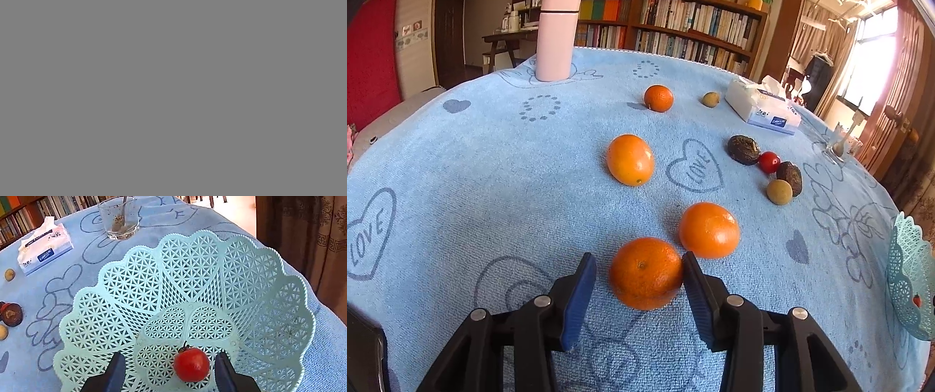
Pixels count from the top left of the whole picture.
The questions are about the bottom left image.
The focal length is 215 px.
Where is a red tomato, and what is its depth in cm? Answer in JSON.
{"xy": [191, 365], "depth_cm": 15.6}
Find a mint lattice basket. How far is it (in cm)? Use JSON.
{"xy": [258, 284], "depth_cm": 19.2}
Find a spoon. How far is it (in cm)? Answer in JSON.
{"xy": [120, 220], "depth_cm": 37.1}
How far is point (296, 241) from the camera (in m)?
0.894
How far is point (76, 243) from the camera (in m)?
0.436
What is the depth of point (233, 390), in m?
0.084
